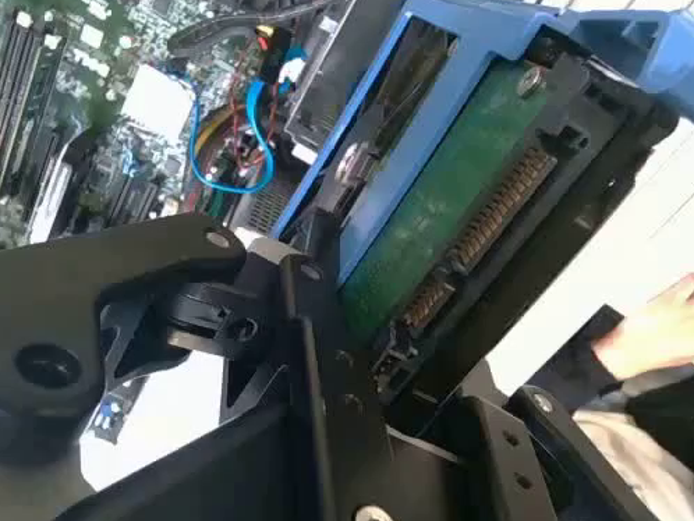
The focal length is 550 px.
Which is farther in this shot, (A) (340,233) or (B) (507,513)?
(A) (340,233)

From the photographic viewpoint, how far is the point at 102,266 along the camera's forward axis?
0.281 ft

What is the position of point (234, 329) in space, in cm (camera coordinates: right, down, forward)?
(-2.2, 1.4, 10.8)

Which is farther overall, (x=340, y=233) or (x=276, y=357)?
(x=340, y=233)

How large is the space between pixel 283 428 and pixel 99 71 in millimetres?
412

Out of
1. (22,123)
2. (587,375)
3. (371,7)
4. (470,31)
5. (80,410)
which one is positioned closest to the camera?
(80,410)

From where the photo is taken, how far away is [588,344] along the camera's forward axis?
691 millimetres

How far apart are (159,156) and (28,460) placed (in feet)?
1.35

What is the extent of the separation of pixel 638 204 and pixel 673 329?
0.882 ft

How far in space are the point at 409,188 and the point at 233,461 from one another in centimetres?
7.1

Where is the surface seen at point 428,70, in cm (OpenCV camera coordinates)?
(2.2, -5.1, 14.9)

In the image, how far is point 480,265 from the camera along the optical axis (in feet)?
0.32

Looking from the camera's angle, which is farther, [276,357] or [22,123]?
[22,123]

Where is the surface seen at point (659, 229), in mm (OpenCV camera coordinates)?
(286, -29, 504)

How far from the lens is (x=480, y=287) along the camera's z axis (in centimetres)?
9.9

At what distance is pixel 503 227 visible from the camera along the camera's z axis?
9.6 centimetres

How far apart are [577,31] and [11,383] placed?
0.320ft

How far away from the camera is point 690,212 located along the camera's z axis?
498mm

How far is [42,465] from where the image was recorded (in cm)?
6.5

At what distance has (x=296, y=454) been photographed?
0.248ft

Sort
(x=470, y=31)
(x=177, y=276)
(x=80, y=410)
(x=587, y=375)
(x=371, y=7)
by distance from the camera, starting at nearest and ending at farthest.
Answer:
(x=80, y=410)
(x=177, y=276)
(x=470, y=31)
(x=371, y=7)
(x=587, y=375)

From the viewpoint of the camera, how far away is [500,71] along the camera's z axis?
0.11 meters

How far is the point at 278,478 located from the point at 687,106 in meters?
0.08
